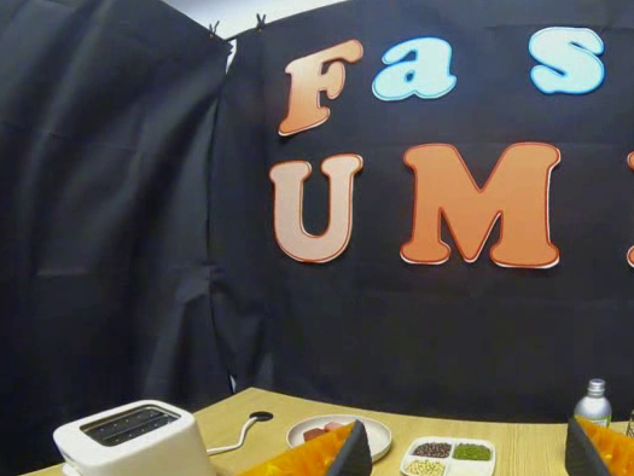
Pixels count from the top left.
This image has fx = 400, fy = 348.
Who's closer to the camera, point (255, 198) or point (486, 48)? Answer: point (486, 48)
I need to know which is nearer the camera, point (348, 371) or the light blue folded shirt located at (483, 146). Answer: Light blue folded shirt not visible.
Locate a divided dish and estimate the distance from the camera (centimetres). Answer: (449, 460), 54 cm
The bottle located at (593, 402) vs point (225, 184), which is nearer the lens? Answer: bottle located at (593, 402)
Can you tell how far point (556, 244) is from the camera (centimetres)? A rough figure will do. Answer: 73
